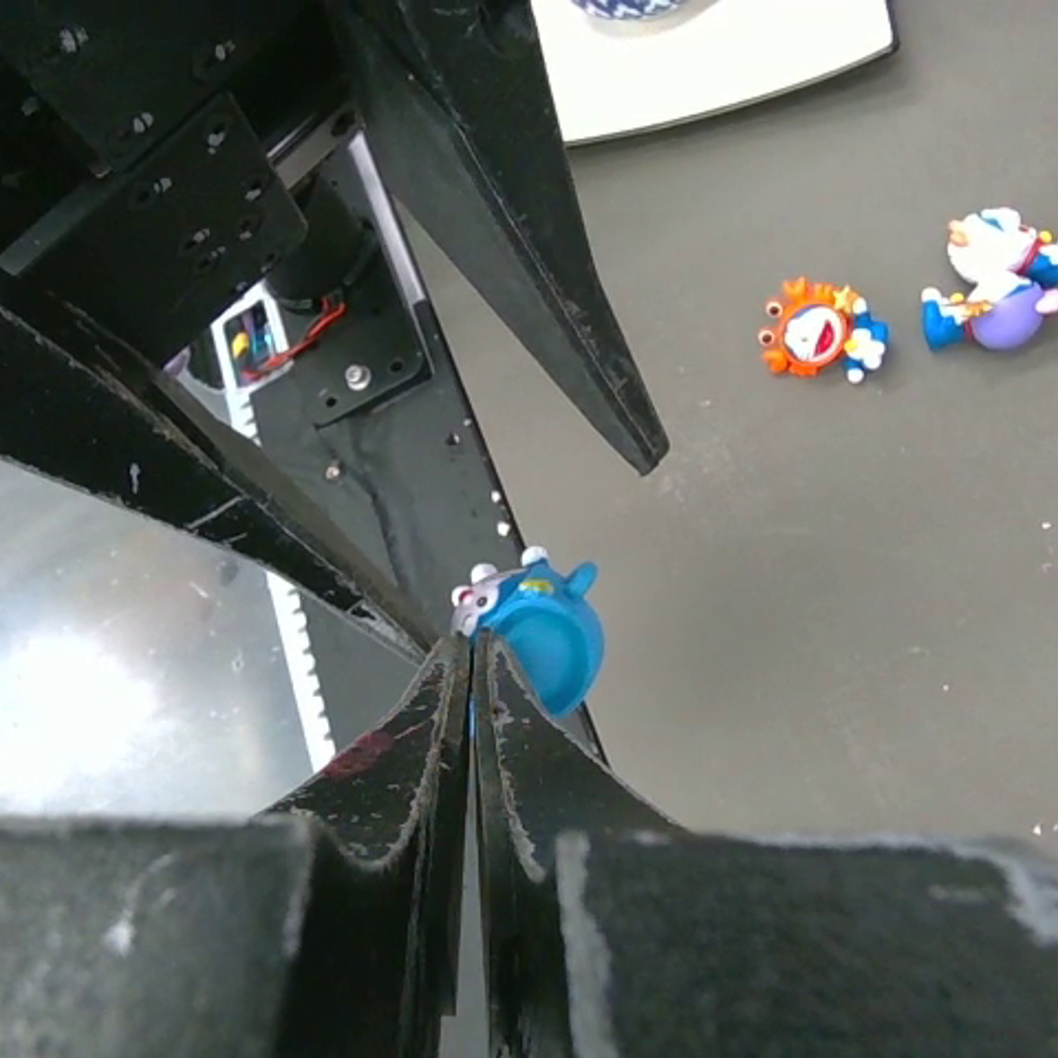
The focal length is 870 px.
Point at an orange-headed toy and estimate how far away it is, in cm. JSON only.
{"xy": [827, 325], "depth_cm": 35.4}
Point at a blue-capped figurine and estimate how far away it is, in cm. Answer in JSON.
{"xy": [532, 607], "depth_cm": 15.0}
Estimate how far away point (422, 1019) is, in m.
0.066
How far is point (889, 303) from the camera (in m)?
0.374
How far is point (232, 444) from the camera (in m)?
0.138
